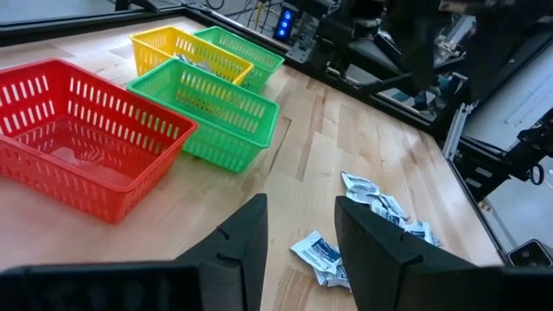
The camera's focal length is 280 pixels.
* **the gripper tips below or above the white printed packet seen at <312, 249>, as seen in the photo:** above
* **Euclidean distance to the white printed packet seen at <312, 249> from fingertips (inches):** 7.6
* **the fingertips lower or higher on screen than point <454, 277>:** higher
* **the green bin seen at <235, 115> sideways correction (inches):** left: 2.9
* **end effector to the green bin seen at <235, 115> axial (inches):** 11.7
